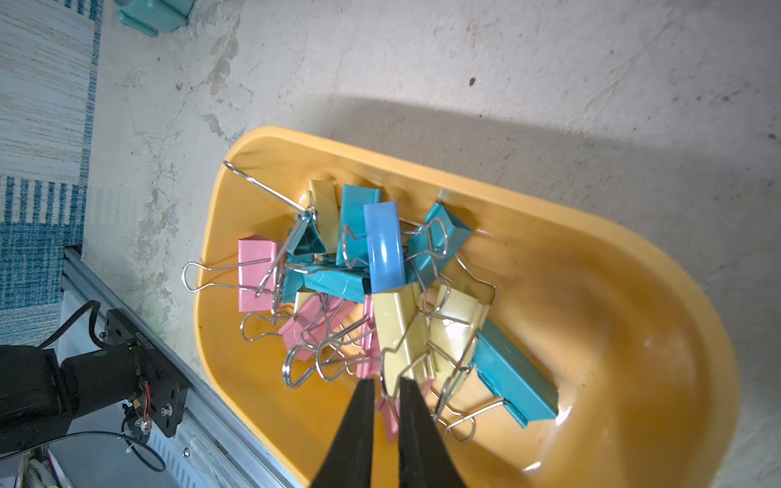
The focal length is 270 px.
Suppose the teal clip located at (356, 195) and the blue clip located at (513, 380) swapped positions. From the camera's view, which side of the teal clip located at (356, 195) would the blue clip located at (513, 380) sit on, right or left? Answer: left
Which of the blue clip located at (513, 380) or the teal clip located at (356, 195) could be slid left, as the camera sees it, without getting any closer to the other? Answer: the teal clip
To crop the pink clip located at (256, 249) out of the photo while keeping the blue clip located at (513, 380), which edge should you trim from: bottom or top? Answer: top
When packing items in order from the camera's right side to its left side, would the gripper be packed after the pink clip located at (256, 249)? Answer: no
